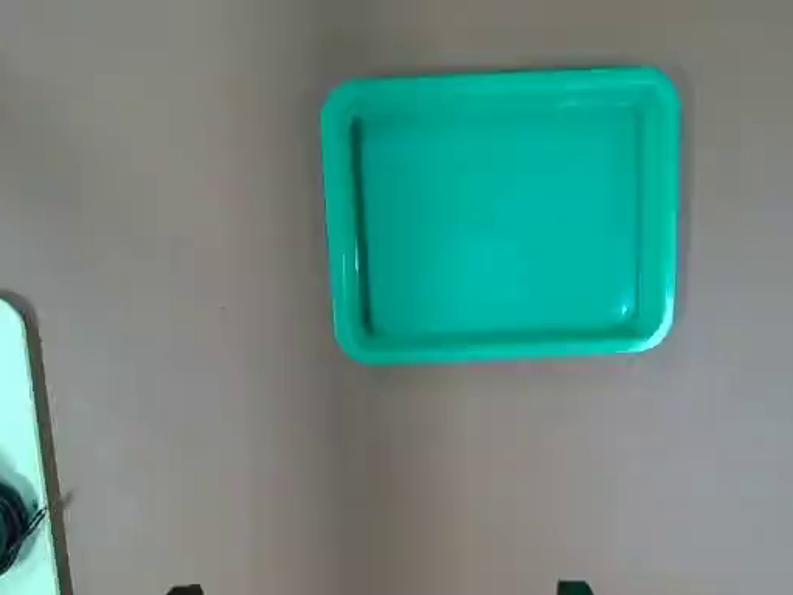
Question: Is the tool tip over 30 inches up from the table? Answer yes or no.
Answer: No.

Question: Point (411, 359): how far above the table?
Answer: About 1.0 inches.

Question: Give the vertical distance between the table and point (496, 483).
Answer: About 0.0 inches.

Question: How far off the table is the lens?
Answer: About 24.0 inches.

